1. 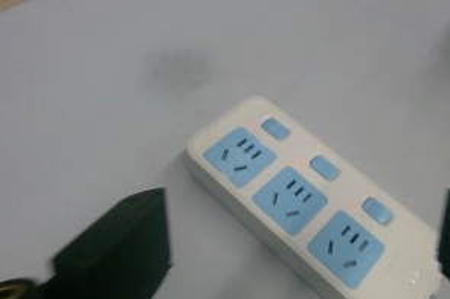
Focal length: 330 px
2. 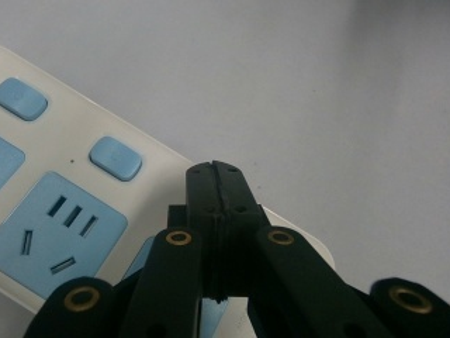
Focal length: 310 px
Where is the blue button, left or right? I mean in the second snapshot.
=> Left.
